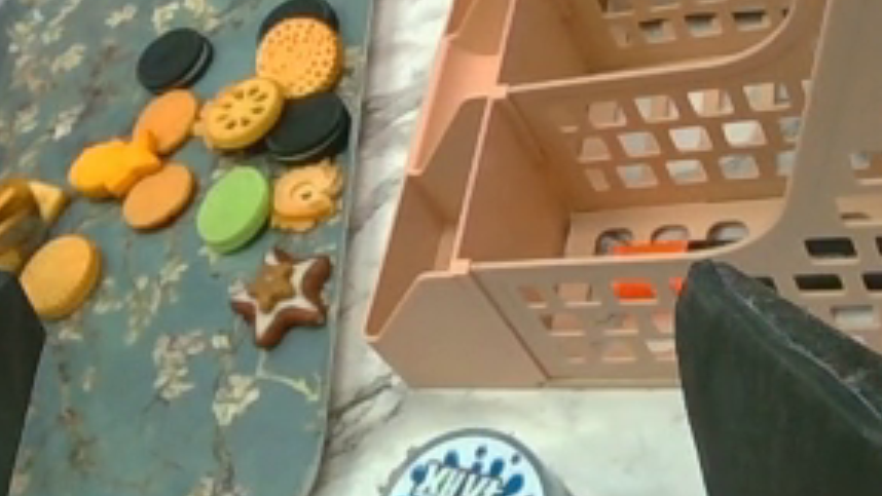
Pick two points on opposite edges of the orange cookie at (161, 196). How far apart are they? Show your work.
Real size ≈ 4.2 cm
Edge pixels: (131, 227), (188, 170)
Size in pixels = √((188 - 131)² + (227 - 170)²) = 81 px
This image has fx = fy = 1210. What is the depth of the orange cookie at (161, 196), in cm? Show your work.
Depth = focal length × real size / size in pixels = 1210 × 4.2 / 81 = 62.7 cm
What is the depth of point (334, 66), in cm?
63.8
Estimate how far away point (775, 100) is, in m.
0.440
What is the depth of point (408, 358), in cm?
49.0
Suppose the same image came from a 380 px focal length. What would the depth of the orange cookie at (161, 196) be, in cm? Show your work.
Depth = focal length × real size / size in pixels = 380 × 4.2 / 81 = 19.7 cm
